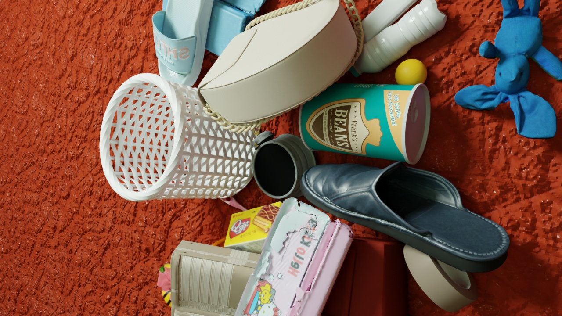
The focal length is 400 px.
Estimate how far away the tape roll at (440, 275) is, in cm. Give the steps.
Edge pixels: (405, 262), (478, 296)
Physical size across the line of sight ≈ 9.6 cm
Size in pixels = √((478 − 405)² + (296 − 262)²) = 81 px
Distance = focal length × physical size ÷ size in pixels = 400 × 9.6 ÷ 81 = 47.4 cm
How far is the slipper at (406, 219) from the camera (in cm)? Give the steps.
Edge pixels: (306, 170), (506, 257)
Physical size across the line of sight ≈ 26.8 cm
Size in pixels = √((506 − 306)² + (257 − 170)²) = 218 px
Distance = focal length × physical size ÷ size in pixels = 400 × 26.8 ÷ 218 = 49.2 cm
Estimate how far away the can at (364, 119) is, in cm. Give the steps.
Edge pixels: (299, 121), (430, 121)
Physical size across the line of sight ≈ 17.4 cm
Size in pixels = 430 − 299 = 131 px
Distance = focal length × physical size ÷ size in pixels = 400 × 17.4 ÷ 131 = 53.1 cm
